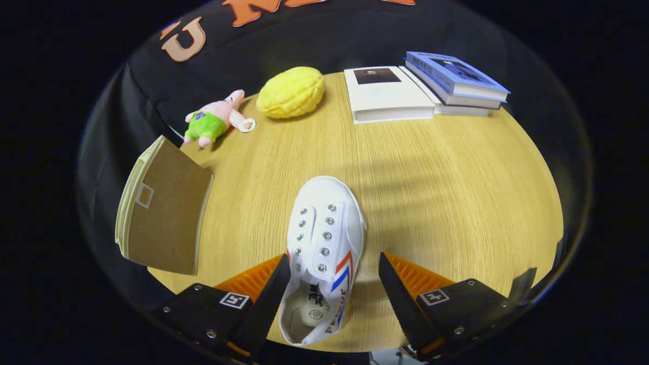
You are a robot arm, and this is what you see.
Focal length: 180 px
### Please tell me the depth of the point at 421,65 as seen from the camera. No need to be exact.
Looks like 28 cm.

### What is the distance between the camera and the wooden table near 441,189? No need to be exact.
Close to 20 cm.

### Depth reading at the yellow bun-shaped plush near 291,92? No need to be exact.
Roughly 31 cm.

### Distance of the white canvas shoe near 324,237 from the lens? No need to be exact.
I'd say 16 cm.

### I'd like to know how much farther the point at 234,189 is than the point at 350,170 from where the camera is. No need to be exact.
About 5 cm.

